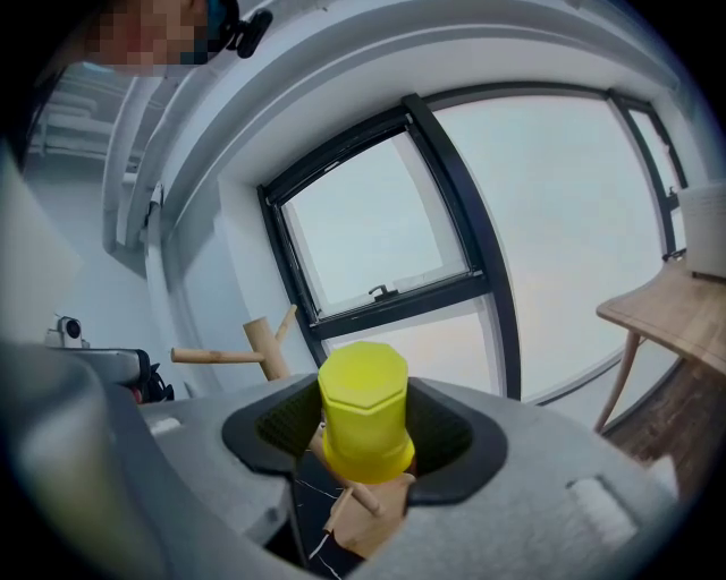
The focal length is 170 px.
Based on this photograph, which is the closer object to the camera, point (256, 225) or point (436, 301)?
point (436, 301)

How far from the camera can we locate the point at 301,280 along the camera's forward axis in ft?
2.883

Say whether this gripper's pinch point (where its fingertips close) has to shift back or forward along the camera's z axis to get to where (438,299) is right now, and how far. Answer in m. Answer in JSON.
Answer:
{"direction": "forward", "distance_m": 0.575}

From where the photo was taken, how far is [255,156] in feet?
2.001

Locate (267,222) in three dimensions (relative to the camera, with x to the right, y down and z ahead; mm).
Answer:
(-538, -378, 836)

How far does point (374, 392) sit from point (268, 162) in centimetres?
105.8

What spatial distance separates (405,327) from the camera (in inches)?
31.46

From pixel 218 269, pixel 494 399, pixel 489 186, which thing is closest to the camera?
pixel 494 399

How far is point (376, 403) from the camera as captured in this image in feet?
0.269

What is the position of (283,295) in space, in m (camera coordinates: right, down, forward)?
(-0.417, 0.022, 0.828)

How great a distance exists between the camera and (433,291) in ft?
2.258

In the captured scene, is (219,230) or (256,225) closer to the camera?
(219,230)

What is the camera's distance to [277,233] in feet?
2.802

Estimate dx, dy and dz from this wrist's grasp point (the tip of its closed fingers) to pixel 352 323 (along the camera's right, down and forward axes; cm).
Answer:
(-5.3, 10.7, 71.7)

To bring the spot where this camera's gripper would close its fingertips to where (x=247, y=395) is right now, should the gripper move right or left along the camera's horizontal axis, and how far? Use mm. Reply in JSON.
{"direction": "left", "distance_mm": 50}

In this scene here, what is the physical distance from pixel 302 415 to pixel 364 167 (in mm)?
948

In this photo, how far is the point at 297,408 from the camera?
3.08 inches

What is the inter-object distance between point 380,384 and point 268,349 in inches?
3.63

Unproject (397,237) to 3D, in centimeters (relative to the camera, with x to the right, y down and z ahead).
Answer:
(15.3, -24.7, 76.3)

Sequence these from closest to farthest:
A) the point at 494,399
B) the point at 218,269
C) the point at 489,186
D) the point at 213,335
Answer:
the point at 494,399 < the point at 489,186 < the point at 218,269 < the point at 213,335

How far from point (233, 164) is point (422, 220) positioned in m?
0.934

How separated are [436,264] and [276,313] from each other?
77.4 centimetres

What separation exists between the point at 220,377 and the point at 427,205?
1611mm

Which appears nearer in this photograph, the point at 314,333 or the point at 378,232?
the point at 378,232

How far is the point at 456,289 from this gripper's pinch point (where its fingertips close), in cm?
66.9

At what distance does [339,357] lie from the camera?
0.106m

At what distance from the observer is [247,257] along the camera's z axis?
687mm
